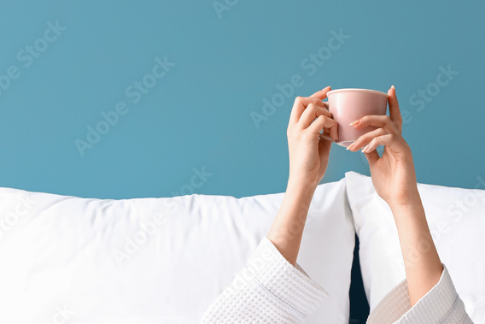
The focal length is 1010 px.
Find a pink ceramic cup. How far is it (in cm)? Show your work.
Position in the image: (354, 110)
Endpoints: (337, 124), (383, 91)
Apparent span = sqrt((383 - 337)^2 + (124 - 91)^2) = 57 px
Actual span ≈ 8.5 cm
Depth = focal length * actual span / apparent span = 1010 * 8.5 / 57 = 150.6 cm
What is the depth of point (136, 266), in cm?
185.2
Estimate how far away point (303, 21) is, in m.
2.127
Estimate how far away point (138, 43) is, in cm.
212.2
